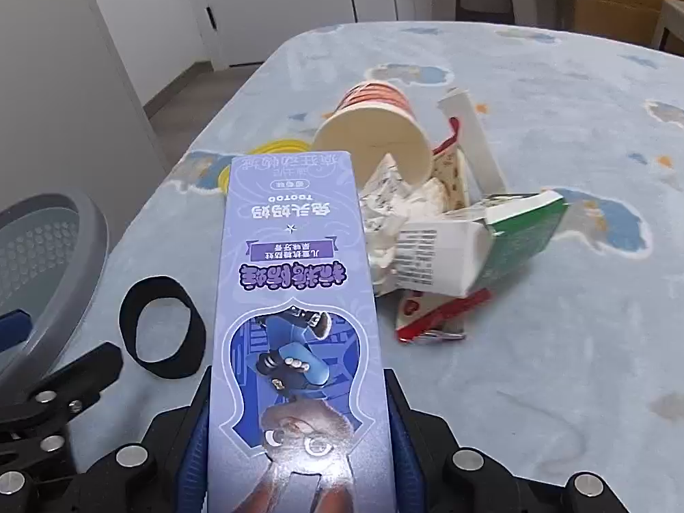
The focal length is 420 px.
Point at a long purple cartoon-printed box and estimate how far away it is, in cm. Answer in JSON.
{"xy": [301, 477], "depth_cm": 8.8}
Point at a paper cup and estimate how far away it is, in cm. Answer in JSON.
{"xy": [370, 125], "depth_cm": 22.0}
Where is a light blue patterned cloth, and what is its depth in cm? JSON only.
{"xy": [647, 292], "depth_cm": 17.6}
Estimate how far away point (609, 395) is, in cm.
15.0
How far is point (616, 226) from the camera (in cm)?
20.8
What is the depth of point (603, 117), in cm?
28.2
